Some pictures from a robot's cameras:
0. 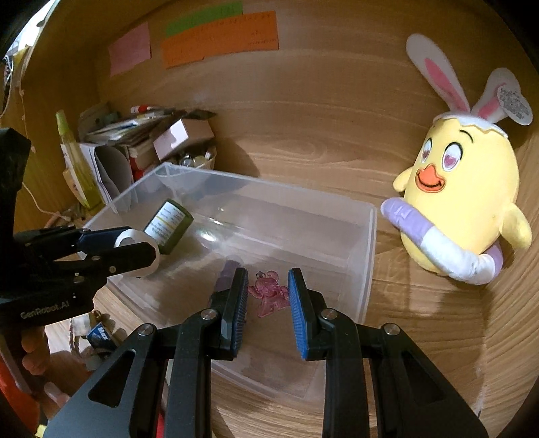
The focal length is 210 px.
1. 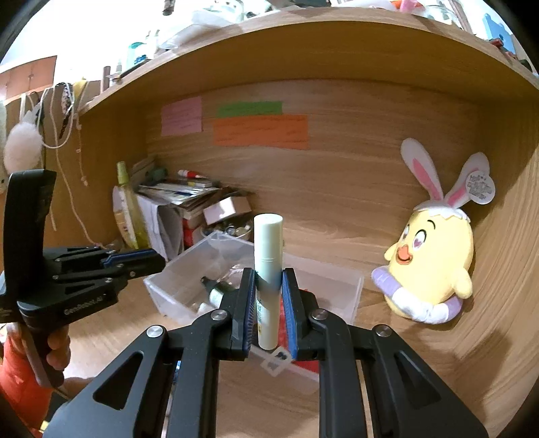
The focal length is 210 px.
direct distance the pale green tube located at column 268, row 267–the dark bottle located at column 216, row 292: 0.19 m
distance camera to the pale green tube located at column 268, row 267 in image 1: 0.11 m
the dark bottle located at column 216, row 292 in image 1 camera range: 0.28 m
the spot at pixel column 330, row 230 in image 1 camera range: 0.40 m
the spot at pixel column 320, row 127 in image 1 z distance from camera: 0.32 m
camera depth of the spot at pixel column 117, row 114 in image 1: 0.39 m
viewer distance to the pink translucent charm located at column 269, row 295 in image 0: 0.13 m
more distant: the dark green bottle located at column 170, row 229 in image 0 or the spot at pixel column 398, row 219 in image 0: the dark green bottle located at column 170, row 229 in image 0
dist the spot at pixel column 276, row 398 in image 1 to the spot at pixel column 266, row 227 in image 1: 0.21 m
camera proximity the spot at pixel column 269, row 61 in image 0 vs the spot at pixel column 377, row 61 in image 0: the spot at pixel column 377, row 61 in image 0
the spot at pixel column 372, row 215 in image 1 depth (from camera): 0.35 m
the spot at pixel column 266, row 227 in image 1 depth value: 0.10 m
